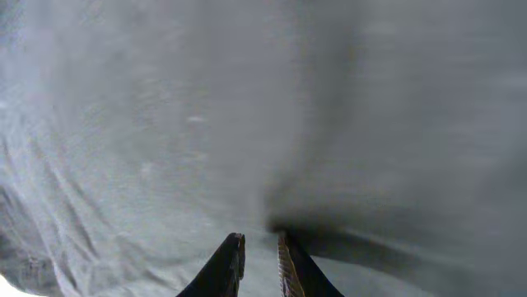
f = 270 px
Along the gripper's own axes, the cloth at [165, 124] is offset from the fingertips by 4.3 centimetres left, 3.1 centimetres up and 4.1 centimetres forward.
